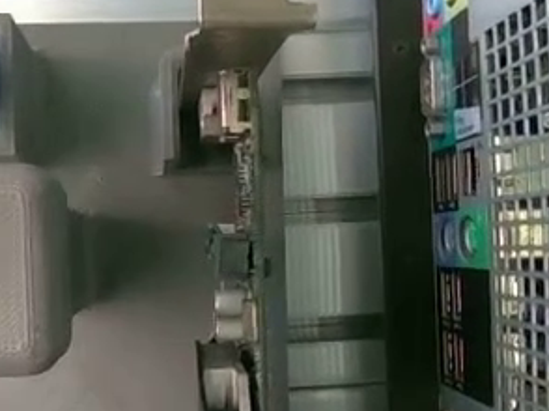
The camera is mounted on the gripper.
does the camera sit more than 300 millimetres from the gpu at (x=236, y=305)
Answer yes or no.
no
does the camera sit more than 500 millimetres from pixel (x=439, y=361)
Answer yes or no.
no
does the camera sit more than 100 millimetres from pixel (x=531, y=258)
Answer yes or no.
yes
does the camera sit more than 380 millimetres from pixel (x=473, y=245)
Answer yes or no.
no
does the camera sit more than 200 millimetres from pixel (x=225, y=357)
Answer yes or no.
no
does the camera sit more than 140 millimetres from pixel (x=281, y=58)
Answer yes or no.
yes
